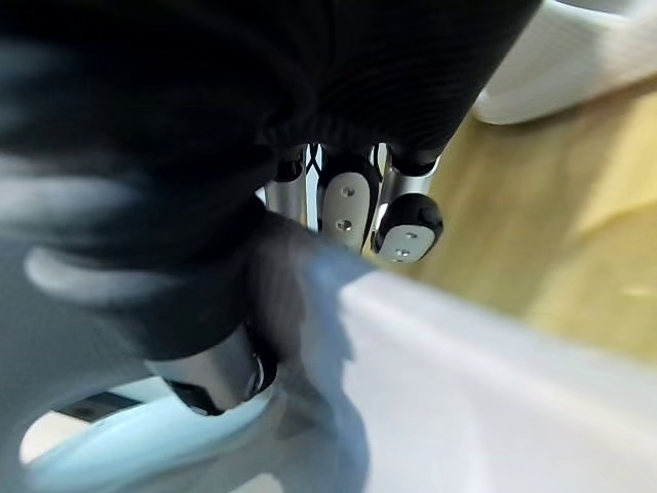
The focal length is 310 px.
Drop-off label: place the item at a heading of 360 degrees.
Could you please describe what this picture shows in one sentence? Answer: A black robotic hand with silver fingers reaches over a smooth white object, with a blurry wood-like surface to the right.
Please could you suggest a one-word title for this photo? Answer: Reaching
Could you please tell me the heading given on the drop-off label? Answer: 360 degrees
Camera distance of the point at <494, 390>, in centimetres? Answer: 5.9
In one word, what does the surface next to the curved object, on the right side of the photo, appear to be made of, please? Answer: Wood
